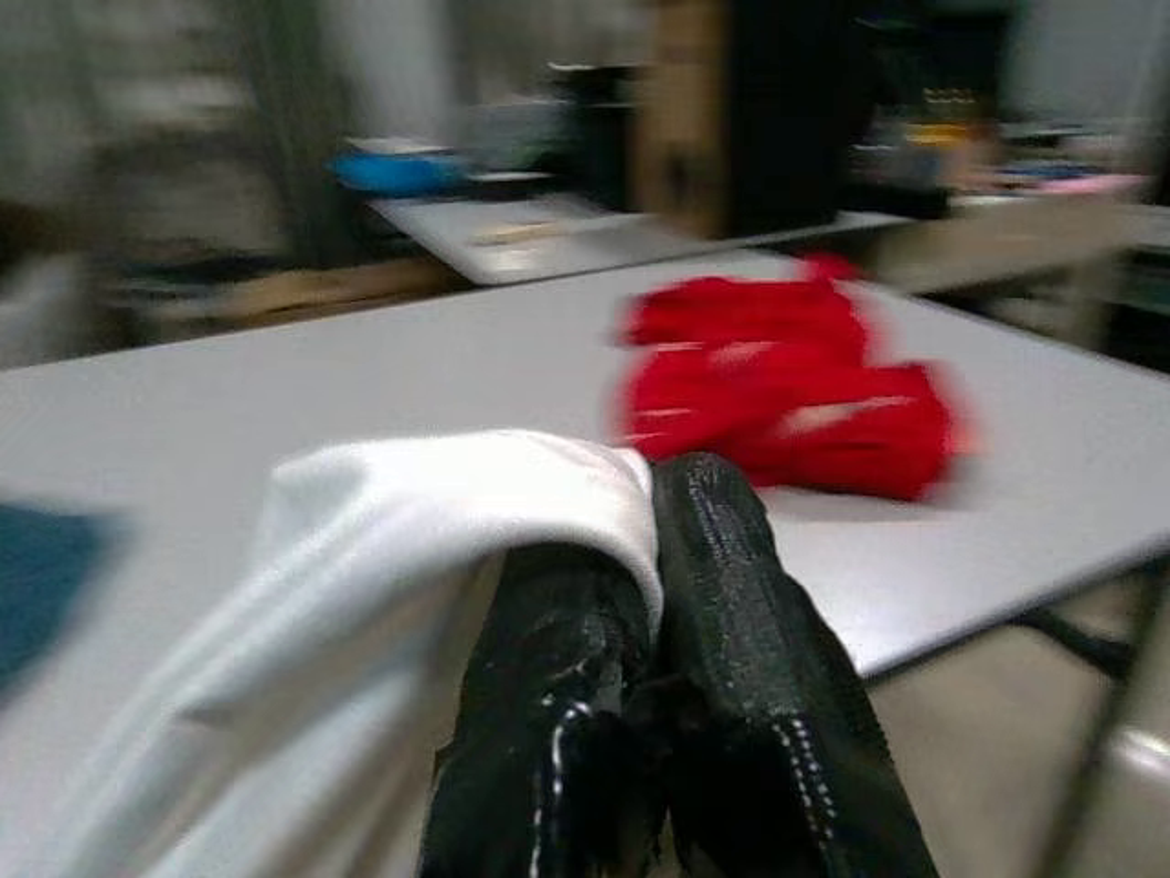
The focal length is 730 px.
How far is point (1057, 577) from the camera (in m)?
0.388
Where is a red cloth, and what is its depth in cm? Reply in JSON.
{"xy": [863, 428], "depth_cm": 45.2}
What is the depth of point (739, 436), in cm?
46.6
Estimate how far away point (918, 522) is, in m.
0.423
